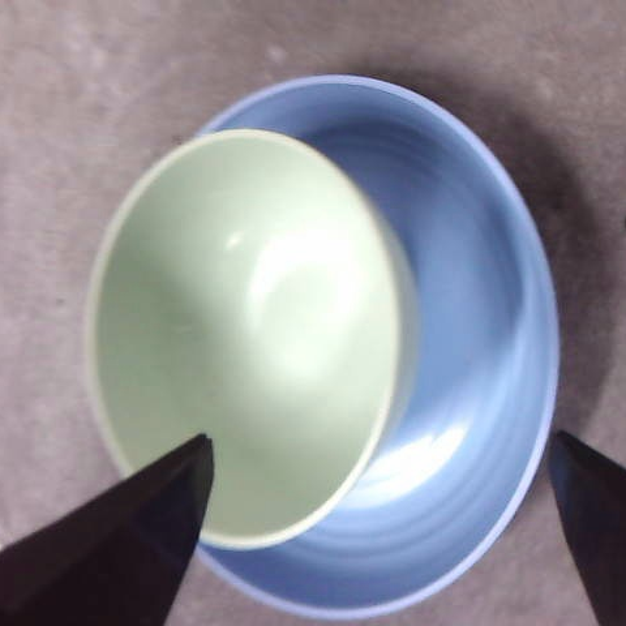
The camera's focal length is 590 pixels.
The gap between the jaw tips and the blue plate near (445, 485) is about 99 millimetres.
The gap between the jaw tips and the bowl near (252, 300) is about 151 millimetres.
